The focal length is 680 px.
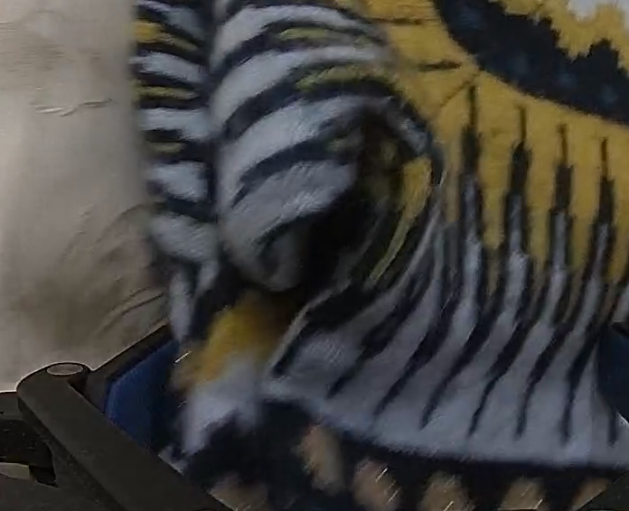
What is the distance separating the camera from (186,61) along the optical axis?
144 mm

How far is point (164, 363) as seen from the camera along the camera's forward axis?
128mm

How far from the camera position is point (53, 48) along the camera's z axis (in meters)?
0.145

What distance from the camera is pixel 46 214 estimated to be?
0.143m

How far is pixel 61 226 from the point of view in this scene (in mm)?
144

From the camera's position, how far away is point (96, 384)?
4.00 inches

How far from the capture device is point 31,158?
142 mm
